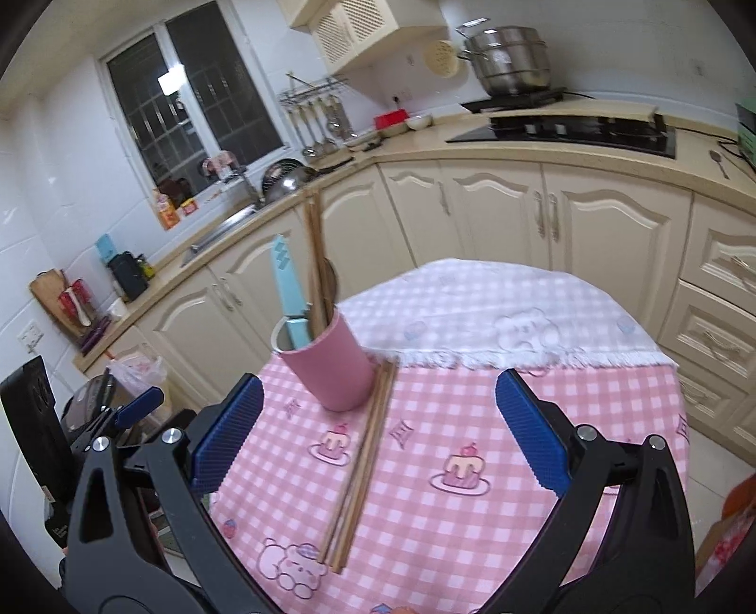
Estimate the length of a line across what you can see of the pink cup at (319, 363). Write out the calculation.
Real span ~ 7.9 cm
Endpoints: (300, 382), (353, 333)
Apparent span = sqrt((353 - 300)**2 + (382 - 333)**2) = 72 px
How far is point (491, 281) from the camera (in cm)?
40.6
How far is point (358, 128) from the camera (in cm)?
171.3
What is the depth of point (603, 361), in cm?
23.4
